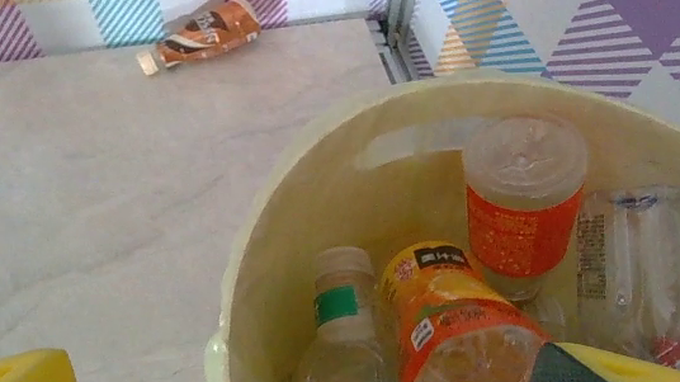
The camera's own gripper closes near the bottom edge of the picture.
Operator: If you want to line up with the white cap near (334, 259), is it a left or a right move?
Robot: right
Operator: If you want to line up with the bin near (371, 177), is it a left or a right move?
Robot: right
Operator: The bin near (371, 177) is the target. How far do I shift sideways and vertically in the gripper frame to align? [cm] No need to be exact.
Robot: right by 4cm; down by 5cm
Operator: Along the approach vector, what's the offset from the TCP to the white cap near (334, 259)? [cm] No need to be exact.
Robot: approx. 19cm
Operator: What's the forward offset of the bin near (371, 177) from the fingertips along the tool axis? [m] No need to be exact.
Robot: approx. 0.19m
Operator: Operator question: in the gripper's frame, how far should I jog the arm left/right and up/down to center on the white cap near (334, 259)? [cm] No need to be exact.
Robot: right by 2cm; down by 11cm
